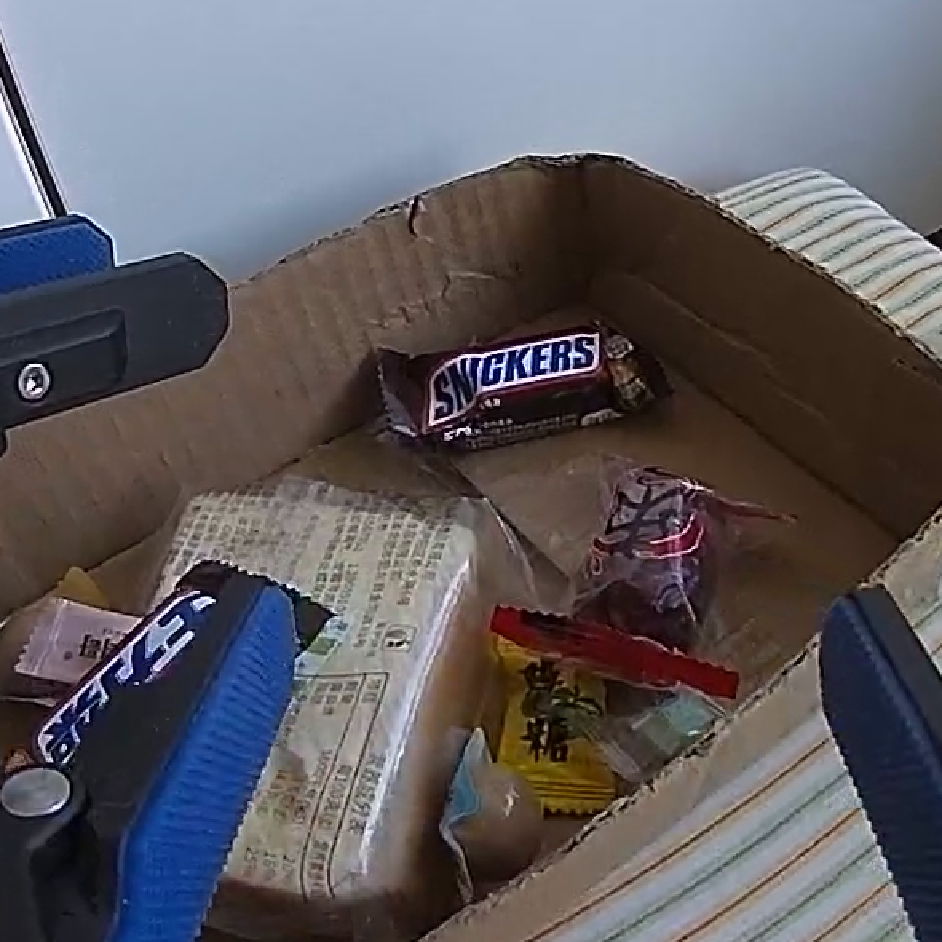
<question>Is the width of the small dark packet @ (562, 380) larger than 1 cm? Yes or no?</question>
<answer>yes</answer>
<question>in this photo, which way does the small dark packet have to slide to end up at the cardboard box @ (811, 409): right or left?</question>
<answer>right</answer>
